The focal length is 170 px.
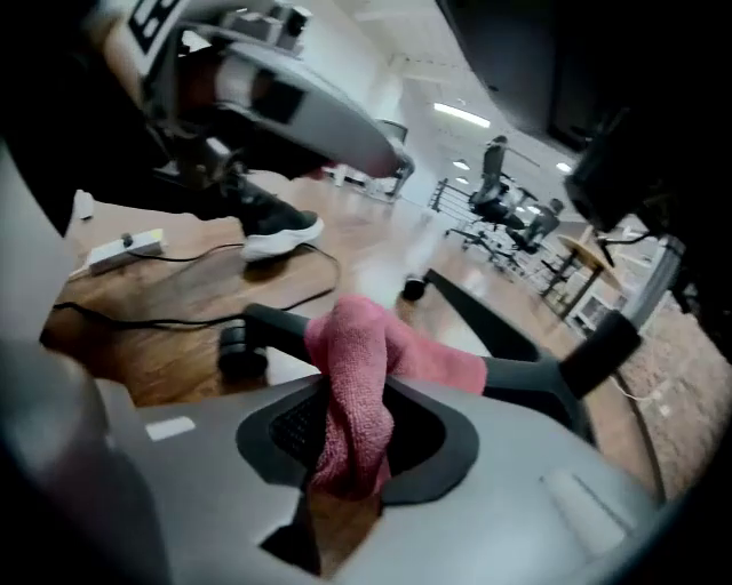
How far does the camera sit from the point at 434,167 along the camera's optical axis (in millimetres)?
3805

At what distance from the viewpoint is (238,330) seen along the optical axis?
0.162 m

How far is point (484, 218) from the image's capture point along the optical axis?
141.7 cm

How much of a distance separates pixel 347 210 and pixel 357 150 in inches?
39.74

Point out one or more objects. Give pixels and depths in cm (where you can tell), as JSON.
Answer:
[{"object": "black chair leg", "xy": [527, 377]}, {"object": "pink cloth", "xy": [356, 387], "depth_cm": 8.7}, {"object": "caster", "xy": [241, 353], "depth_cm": 15.0}]

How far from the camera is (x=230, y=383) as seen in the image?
162 mm

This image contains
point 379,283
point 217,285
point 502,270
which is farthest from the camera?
point 502,270

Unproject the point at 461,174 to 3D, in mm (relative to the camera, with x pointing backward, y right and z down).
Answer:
(-3844, 2726, -3145)

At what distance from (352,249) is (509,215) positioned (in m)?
1.574

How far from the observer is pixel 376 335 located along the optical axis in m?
0.107

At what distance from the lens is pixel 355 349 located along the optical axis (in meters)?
0.100

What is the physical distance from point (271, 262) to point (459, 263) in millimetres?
1012

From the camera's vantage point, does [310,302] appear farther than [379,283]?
No

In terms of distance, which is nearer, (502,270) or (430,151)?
(502,270)

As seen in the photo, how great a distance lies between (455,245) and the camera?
1482mm

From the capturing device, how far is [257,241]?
11.89 inches

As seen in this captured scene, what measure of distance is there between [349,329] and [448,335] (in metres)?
0.346

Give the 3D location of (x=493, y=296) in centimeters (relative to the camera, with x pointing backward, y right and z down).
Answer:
(-75.4, 66.7, 4.0)
